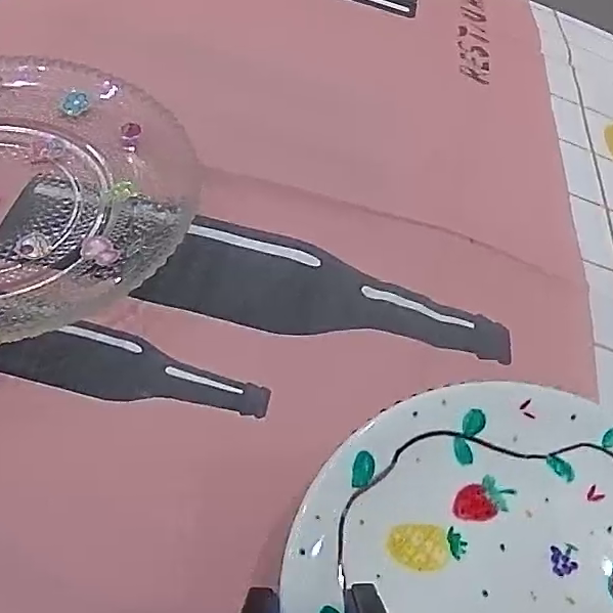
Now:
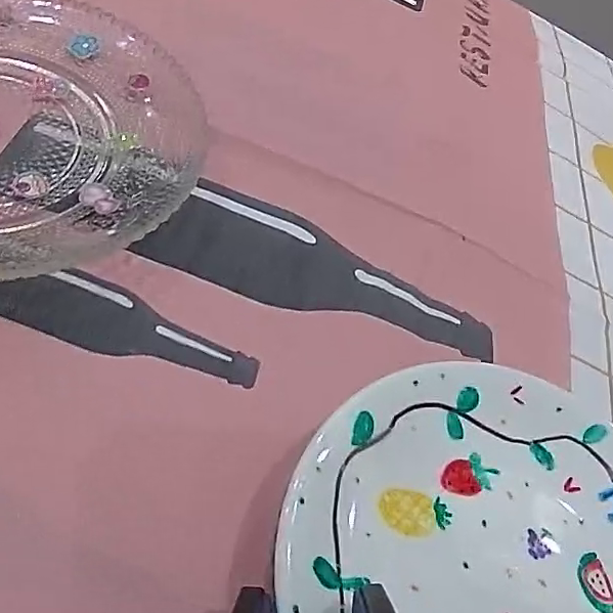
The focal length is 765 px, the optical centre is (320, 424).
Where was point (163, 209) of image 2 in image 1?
[160, 253]
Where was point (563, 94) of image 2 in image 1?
[569, 80]
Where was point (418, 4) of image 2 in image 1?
[411, 11]
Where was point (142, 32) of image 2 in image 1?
[127, 81]
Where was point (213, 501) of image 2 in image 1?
[231, 532]
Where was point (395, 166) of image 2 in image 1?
[398, 177]
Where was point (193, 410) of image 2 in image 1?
[207, 445]
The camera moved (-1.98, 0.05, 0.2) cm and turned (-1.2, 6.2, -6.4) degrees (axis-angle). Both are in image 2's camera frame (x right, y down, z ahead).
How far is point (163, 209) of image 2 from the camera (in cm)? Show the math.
In image 1: (160, 253)
Lens distortion: too large to triangulate
Estimated depth ≈ 23.1 cm
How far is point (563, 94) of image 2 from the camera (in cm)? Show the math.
In image 1: (569, 80)
Lens distortion: too large to triangulate
Estimated depth ≈ 41.2 cm
